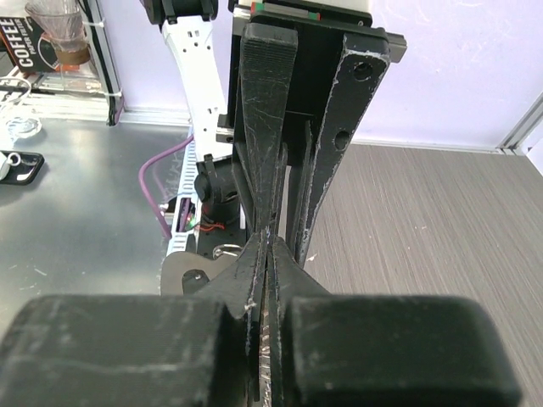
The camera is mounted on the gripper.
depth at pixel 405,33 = 66.8 cm
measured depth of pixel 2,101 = 73.5 cm
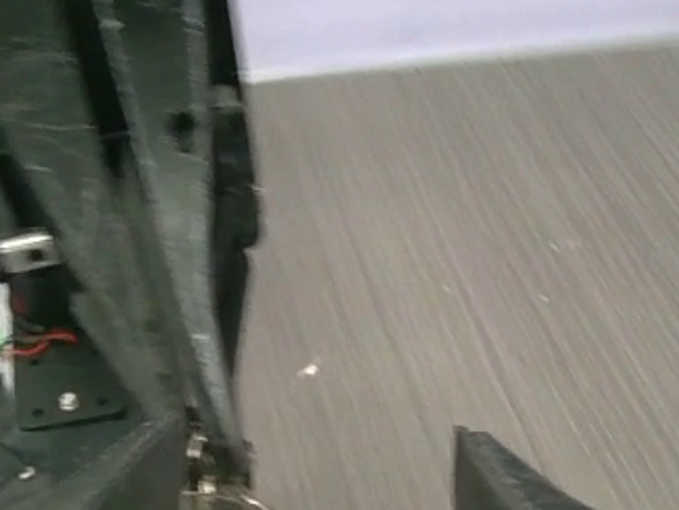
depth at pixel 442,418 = 52.6 cm
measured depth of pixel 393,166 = 69.3 cm
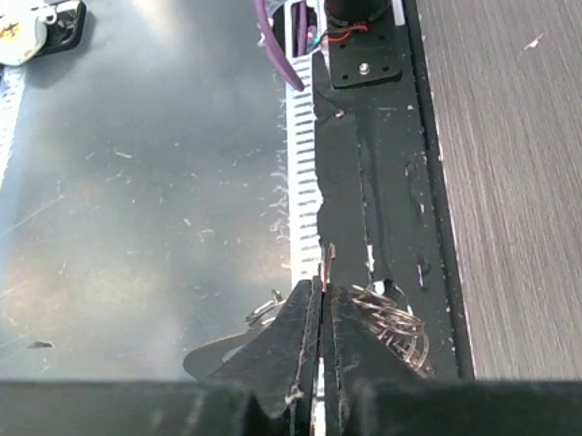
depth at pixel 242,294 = 46.1 cm
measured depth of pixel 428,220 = 43.6 cm
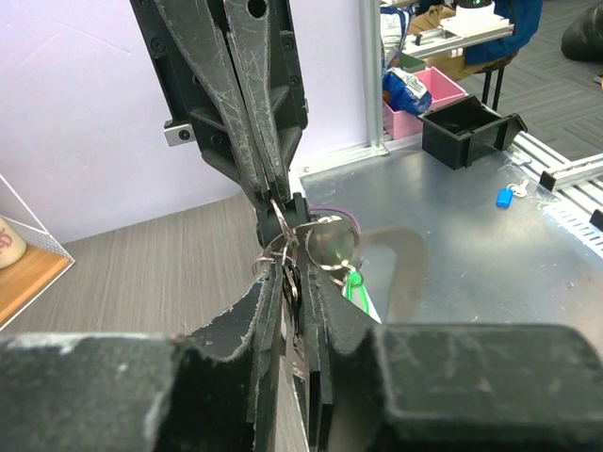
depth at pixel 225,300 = 59.1 cm
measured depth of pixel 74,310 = 62.7 cm
